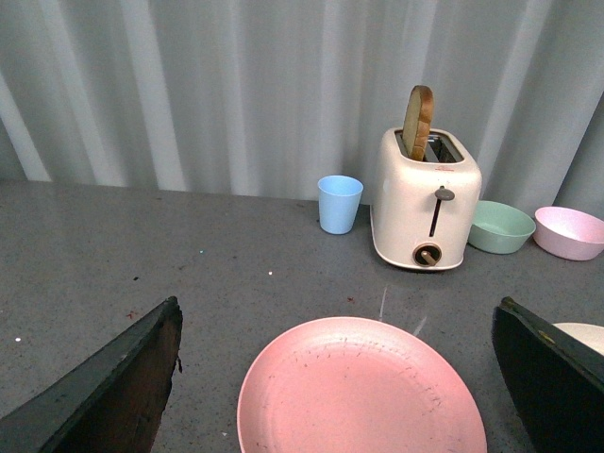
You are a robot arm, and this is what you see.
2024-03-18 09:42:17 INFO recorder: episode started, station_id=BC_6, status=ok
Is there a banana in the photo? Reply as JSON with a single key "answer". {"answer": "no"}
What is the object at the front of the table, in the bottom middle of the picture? A round plate
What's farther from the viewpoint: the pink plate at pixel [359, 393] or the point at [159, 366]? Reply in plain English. For the pink plate at pixel [359, 393] versus the point at [159, 366], the deeper object is the pink plate at pixel [359, 393].
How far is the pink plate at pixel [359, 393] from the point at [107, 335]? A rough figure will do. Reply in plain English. The point at [107, 335] lies at a distance from the pink plate at pixel [359, 393] of about 306mm.
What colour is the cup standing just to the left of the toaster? Light blue
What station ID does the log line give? The station ID in the log line is BC_6.
